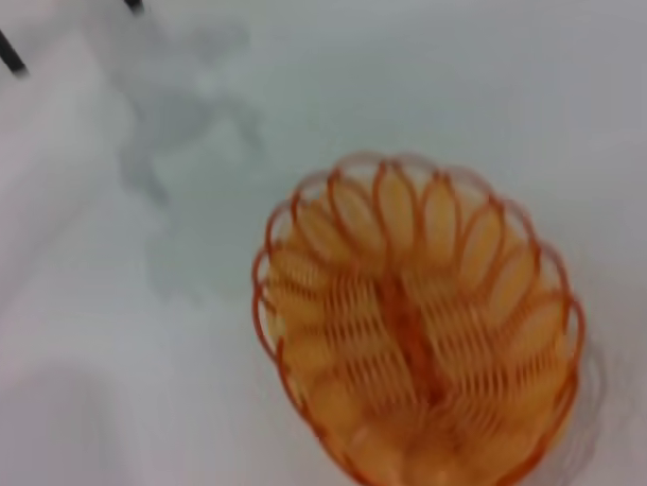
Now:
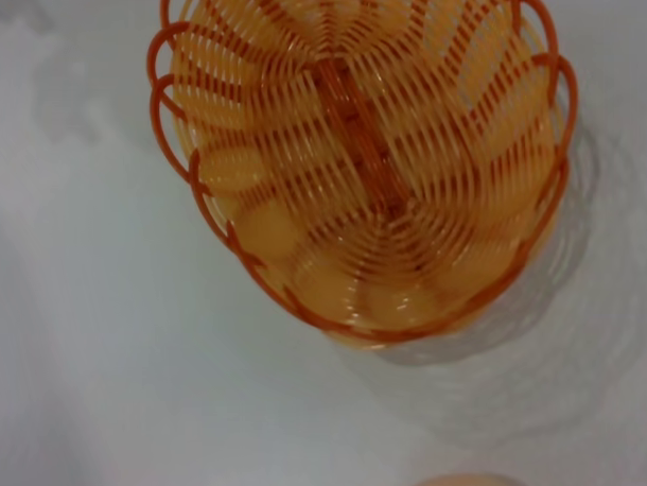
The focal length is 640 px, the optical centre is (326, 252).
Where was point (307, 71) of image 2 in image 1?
[369, 282]
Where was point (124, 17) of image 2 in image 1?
[226, 220]
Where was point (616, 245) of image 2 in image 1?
[622, 447]
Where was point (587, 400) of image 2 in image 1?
out of view
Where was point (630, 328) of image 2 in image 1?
out of view
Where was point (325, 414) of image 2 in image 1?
out of view
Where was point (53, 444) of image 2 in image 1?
out of view
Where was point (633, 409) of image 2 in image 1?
out of view
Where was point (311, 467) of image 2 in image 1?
out of view
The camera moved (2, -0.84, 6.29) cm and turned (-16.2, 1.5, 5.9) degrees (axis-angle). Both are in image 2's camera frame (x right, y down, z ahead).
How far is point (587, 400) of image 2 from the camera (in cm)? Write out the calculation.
Same point in image 1: out of view, so can't triangulate
Depth by eye ≈ 23.2 cm
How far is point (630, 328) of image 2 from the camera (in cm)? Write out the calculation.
Same point in image 1: out of view, so can't triangulate
Depth by eye ≈ 23.7 cm
